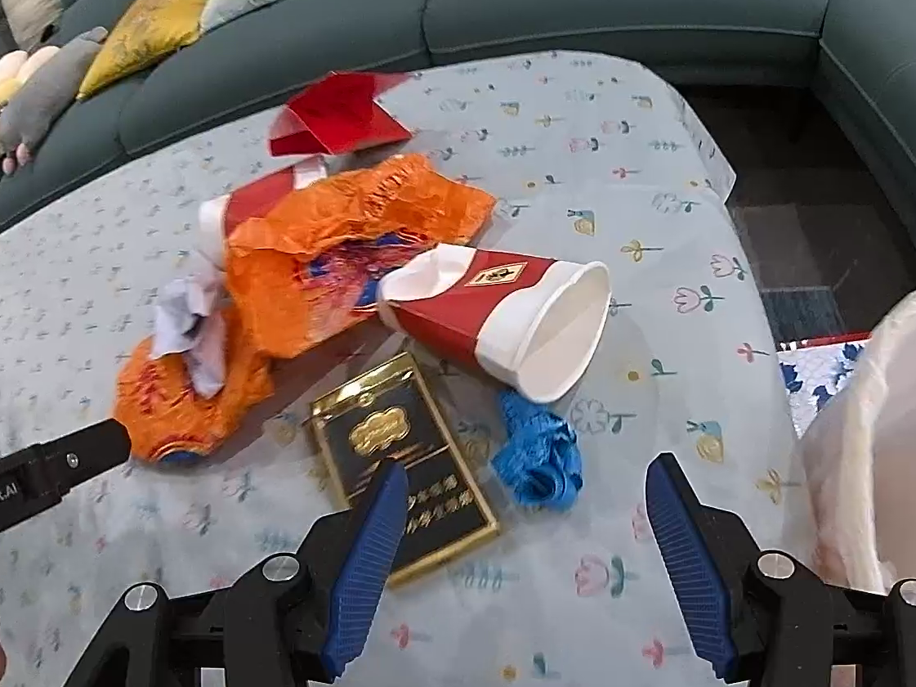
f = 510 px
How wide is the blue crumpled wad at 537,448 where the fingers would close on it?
approx. 3.2 centimetres
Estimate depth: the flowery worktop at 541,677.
approx. 15.7 centimetres
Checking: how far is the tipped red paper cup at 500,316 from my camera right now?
approx. 17.6 centimetres
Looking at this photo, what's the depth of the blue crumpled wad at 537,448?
approx. 18.8 centimetres
